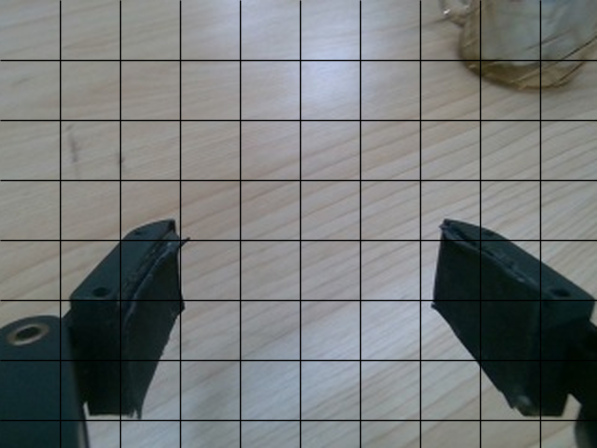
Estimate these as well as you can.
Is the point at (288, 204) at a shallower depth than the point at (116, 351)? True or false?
False

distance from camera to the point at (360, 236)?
17.8 cm

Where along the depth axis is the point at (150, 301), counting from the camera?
7.9 cm

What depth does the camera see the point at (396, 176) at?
20.0 cm

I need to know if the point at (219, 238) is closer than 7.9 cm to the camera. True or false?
False

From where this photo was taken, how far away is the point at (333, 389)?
14.0 cm

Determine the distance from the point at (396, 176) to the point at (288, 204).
5.5 cm

